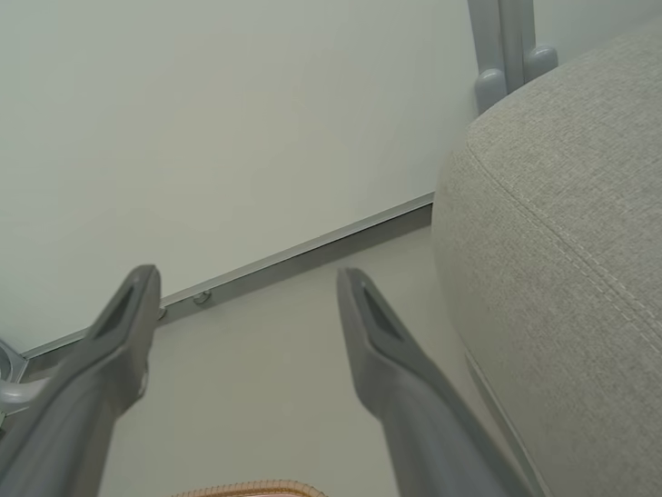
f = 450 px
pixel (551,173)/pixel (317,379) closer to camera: Pixel (551,173)
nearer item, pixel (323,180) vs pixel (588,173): Pixel (588,173)
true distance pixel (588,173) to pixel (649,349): 0.110 m
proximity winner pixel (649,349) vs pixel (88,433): Pixel (88,433)
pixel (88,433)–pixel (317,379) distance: 0.606 m
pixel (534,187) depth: 0.317 m
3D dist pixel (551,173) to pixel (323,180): 0.411 m
